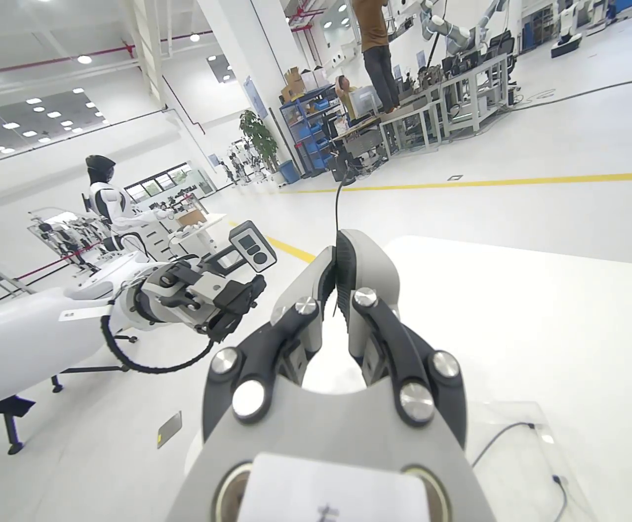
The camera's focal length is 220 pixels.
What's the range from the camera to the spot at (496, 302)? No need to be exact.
That's 34 centimetres.
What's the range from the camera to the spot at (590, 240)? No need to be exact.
That's 113 centimetres.
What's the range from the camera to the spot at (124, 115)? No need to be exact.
That's 543 centimetres.
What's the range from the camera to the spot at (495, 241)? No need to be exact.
That's 138 centimetres.
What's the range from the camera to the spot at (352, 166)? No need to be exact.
That's 380 centimetres.
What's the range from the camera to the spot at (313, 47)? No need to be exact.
That's 606 centimetres.
